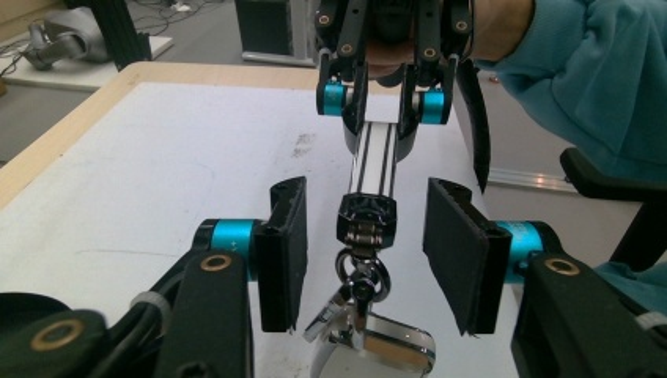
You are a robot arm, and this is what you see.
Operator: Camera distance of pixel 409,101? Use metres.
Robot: Around 0.155 m.
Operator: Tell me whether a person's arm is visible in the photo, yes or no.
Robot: Yes, in a teal sleeve.
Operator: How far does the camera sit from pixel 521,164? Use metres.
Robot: Roughly 1.519 m.
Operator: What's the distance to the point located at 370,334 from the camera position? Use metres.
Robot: Maybe 0.096 m.
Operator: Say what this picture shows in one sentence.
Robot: An open black gripper is positioned around a striped object with shiny metal fittings, which is held by another gripper above a white tabletop.
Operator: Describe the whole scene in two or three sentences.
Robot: Two black robotic grippers with teal accents face each other over a white work surface with a light wood edge. The far gripper holds a black and silver striped object with shiny metal hardware hanging from its end, while the jaws of the near gripper are open on either side of it. A person in a teal sleeve has a hand by the far gripper, and a headset-like grey device sits on a white surface in the background.
